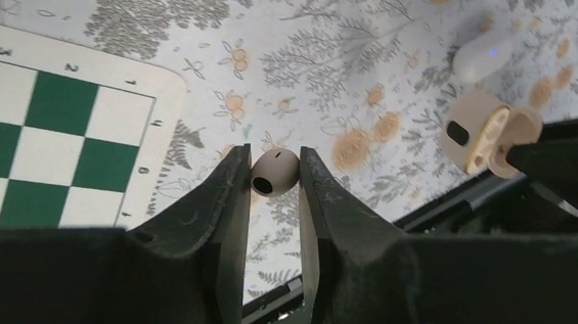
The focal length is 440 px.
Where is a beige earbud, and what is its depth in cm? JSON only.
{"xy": [275, 173], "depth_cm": 14.1}
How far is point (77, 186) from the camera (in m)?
0.300
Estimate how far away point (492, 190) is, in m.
0.524
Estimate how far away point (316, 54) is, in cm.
35.2
